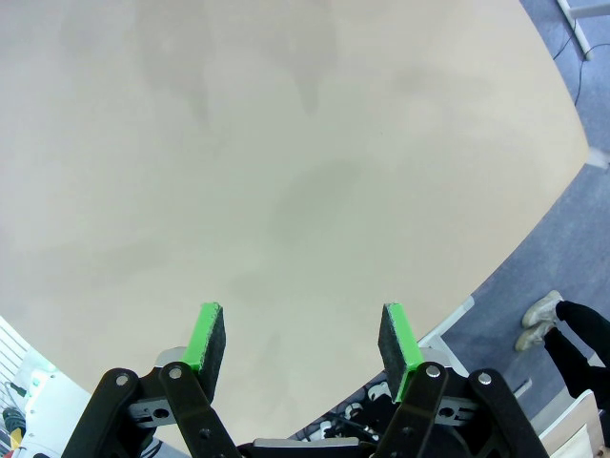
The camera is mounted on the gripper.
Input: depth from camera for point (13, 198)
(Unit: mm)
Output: 222 millimeters.
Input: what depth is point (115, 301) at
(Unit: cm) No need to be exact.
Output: 27 centimeters.
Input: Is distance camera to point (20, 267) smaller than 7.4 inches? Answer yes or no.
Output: No.
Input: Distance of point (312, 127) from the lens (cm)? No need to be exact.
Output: 25 centimeters.
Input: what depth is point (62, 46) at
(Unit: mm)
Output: 193 millimeters.
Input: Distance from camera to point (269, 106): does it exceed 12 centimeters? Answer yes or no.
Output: Yes.
